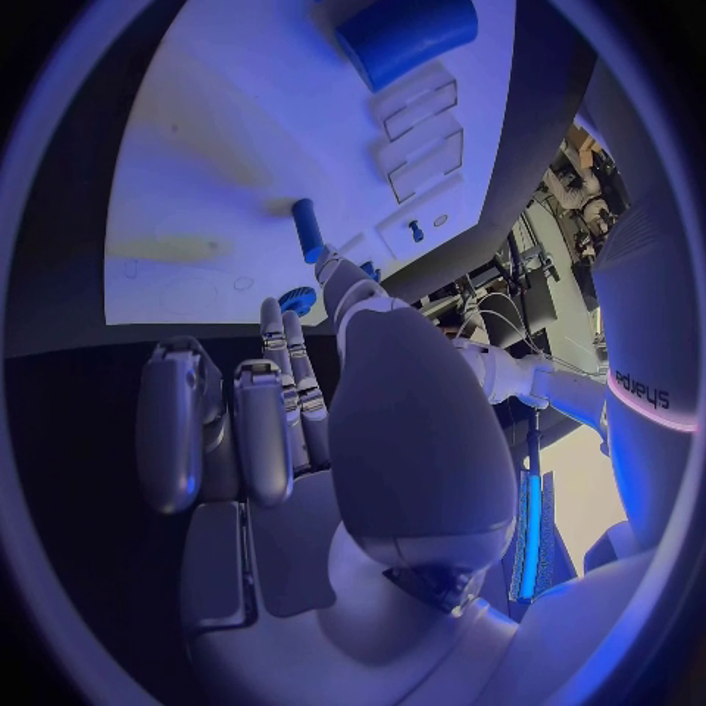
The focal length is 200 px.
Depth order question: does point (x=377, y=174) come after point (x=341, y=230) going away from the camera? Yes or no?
no
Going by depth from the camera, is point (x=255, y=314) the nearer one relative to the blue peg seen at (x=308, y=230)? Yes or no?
no
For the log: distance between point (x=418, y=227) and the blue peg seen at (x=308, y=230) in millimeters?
172
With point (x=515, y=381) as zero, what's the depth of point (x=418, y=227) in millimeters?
-127
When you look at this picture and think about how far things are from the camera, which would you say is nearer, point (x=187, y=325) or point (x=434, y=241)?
point (x=187, y=325)
